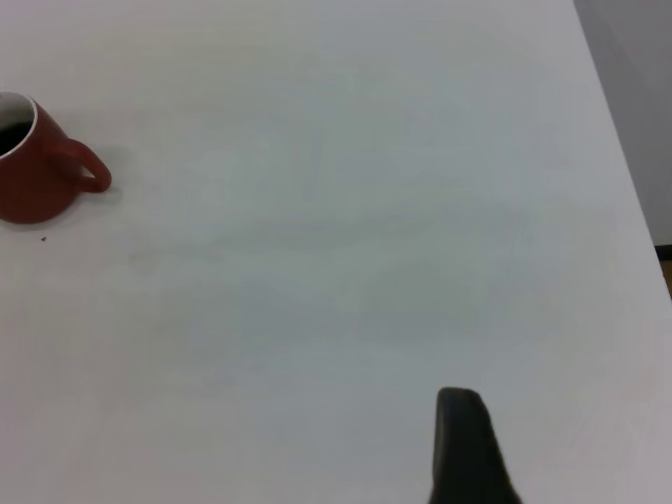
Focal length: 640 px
The estimated depth of point (580, 149) from the camera is 58 centimeters.
The estimated depth of point (506, 147) from the camera is 59 centimeters.
The estimated depth of point (465, 230) from the camera is 55 centimeters.
The estimated depth of point (86, 159) from the camera is 54 centimeters.
